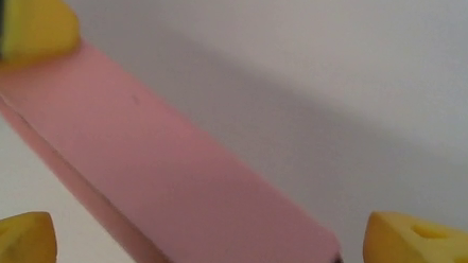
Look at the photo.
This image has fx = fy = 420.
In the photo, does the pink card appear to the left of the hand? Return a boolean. true
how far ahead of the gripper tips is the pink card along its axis approximately 2.3 inches
